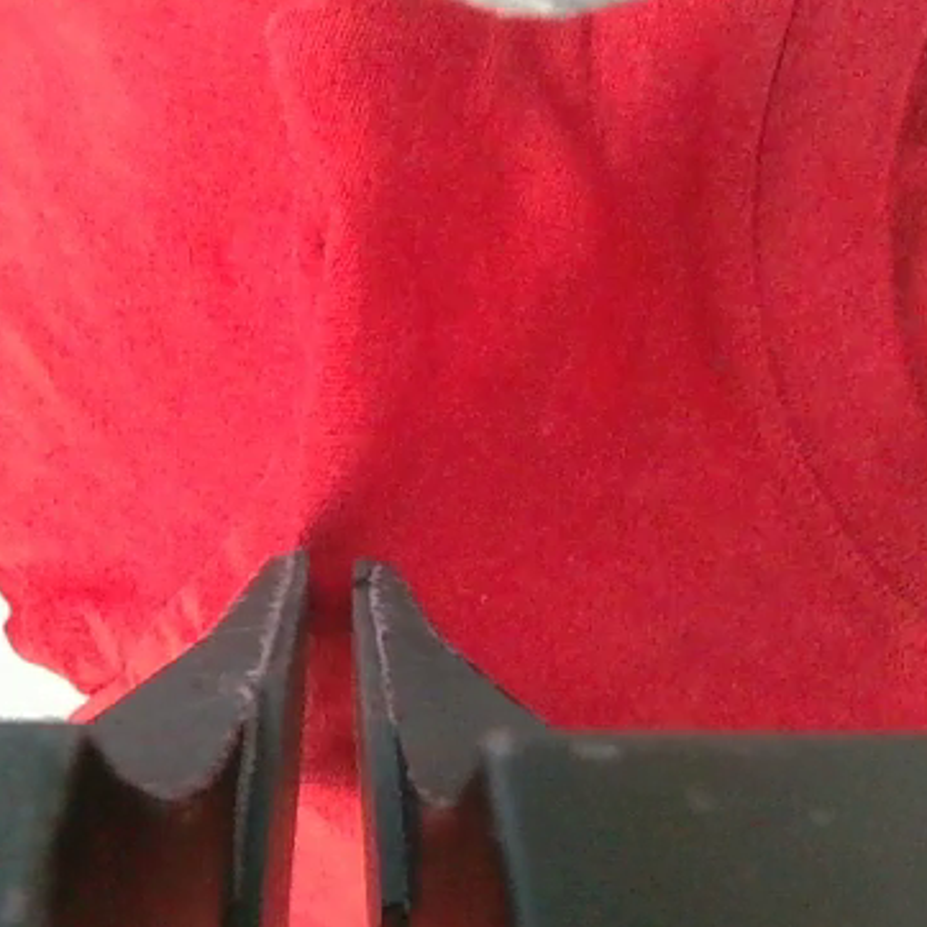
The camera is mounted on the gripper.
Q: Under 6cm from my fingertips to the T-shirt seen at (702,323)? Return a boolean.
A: False
